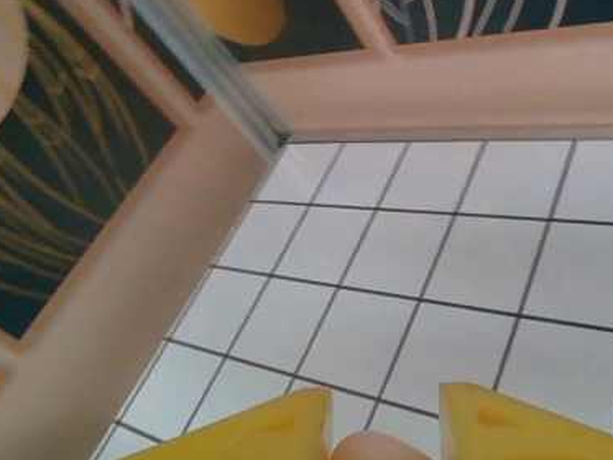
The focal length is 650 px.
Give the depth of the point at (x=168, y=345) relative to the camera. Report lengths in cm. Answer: around 76.6 centimetres
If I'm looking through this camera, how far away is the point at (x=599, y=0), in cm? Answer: around 51.5 centimetres
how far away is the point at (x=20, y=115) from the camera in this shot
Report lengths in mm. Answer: around 708 millimetres
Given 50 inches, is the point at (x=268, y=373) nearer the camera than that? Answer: yes
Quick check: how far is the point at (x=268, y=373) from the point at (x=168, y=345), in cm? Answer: around 16.1 centimetres
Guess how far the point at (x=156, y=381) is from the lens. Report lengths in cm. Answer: around 74.1 centimetres
